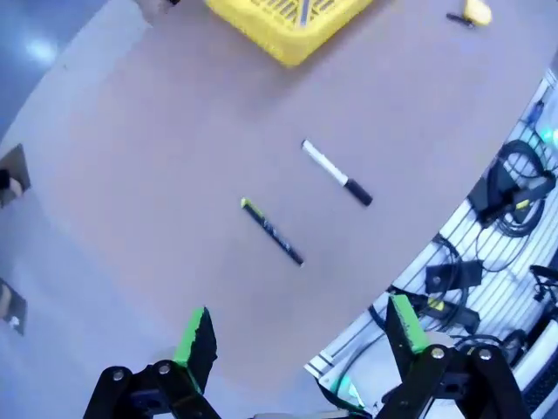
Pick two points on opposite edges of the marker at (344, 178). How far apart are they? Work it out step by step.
True size ≈ 13.6 cm
Edges: (303, 141), (370, 202)
Apparent size = √((370 − 303)² + (202 − 141)²) = 91 px
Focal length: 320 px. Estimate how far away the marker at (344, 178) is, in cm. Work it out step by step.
Distance from the camera = focal length × true size / apparent size = 320 × 13.6 / 91 = 47.8 cm
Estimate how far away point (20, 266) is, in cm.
58.9
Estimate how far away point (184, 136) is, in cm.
46.5
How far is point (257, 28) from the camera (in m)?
0.340
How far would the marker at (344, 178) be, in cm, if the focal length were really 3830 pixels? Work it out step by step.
Distance from the camera = focal length × true size / apparent size = 3830 × 13.6 / 91 = 572.4 cm
